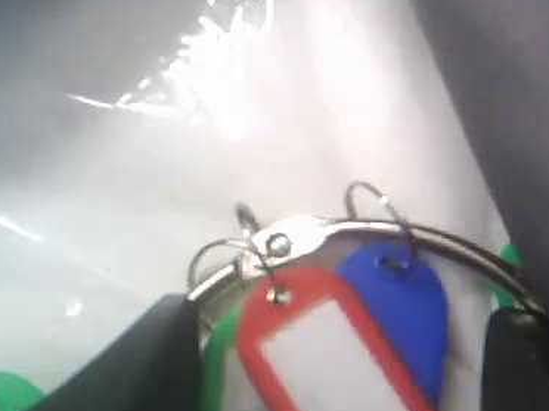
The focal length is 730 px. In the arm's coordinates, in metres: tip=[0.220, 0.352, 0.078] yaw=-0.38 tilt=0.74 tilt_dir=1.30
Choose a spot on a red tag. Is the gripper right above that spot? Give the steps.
Red tag: pixel (340, 397)
Where the gripper would land: (341, 359)
Error right in the picture ≈ 0.000 m
Error up in the picture ≈ -0.006 m
Picture right, in the arm's axes = (cos(yaw), sin(yaw)) = (cos(-0.38), sin(-0.38)) = (0.929, -0.371)
Picture up, in the arm's axes = (-sin(yaw), cos(yaw)) = (0.371, 0.929)
Move = error right · picture right + error up · picture up = 0.000 · (0.929, -0.371) + (-0.006) · (0.371, 0.929) = (-0.002, -0.006) m
Target = tip + move = (0.220, 0.352) + (-0.002, -0.006) = (0.218, 0.346) m
Distance to move = √((-0.002)² + (-0.006)²) = 0.006 m
Lined up (within 0.02 m)? 0.006 < 0.02, so yes
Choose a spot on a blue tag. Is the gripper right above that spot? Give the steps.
Blue tag: pixel (406, 308)
Where the gripper would land: (341, 359)
Error right in the picture ≈ 0.012 m
Error up in the picture ≈ 0.009 m
Picture right, in the arm's axes = (cos(yaw), sin(yaw)) = (cos(-0.38), sin(-0.38)) = (0.929, -0.371)
Picture up, in the arm's axes = (-sin(yaw), cos(yaw)) = (0.371, 0.929)
Move = error right · picture right + error up · picture up = 0.012 · (0.929, -0.371) + 0.009 · (0.371, 0.929) = (0.014, 0.004) m
Target = tip + move = (0.220, 0.352) + (0.014, 0.004) = (0.234, 0.356) m
Distance to move = √(0.014² + 0.004²) = 0.015 m
Lined up (within 0.02 m)? 0.015 < 0.02, so yes
